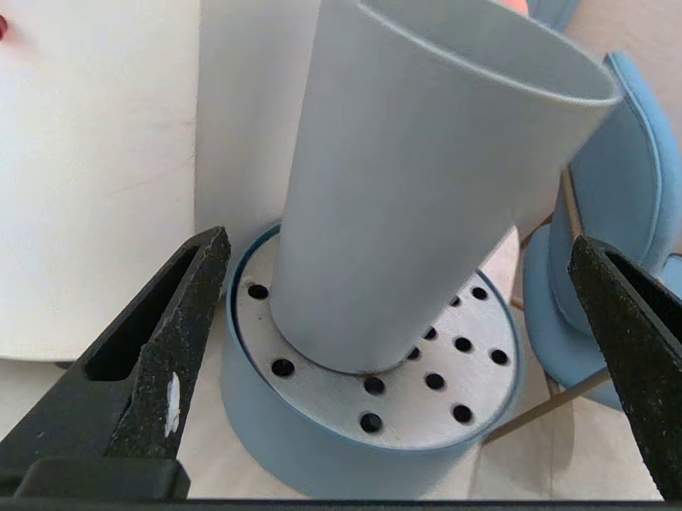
**Question:** Hey, which is nearer the camera, the surface at <272, 148> or the surface at <651, 31>?
**Answer:** The surface at <272, 148>.

**Question:** Work out how far the surface at <106, 172> is from the surface at <494, 359>. Give it in centimeters.
**Answer:** Approximately 16.6 cm.

**Question:** At what distance from the camera does the surface at <329, 273> appear, in centimeters?
**Answer:** Approximately 14.0 cm.

**Question:** Say the depth of the surface at <106, 172>. Give it in centimeters.
**Answer:** Approximately 13.7 cm.

